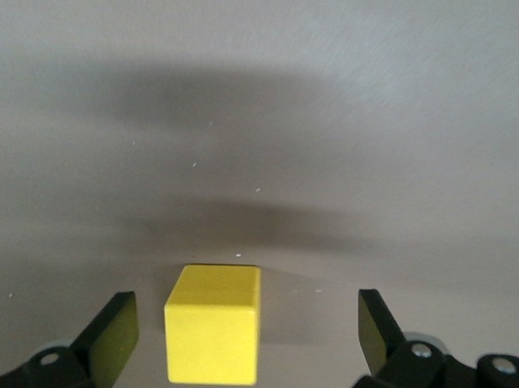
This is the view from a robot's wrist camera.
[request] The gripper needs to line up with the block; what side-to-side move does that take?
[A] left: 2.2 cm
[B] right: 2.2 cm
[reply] A
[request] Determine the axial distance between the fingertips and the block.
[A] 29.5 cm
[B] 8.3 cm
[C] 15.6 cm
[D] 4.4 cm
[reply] D
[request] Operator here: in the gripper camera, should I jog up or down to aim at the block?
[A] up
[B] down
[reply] B
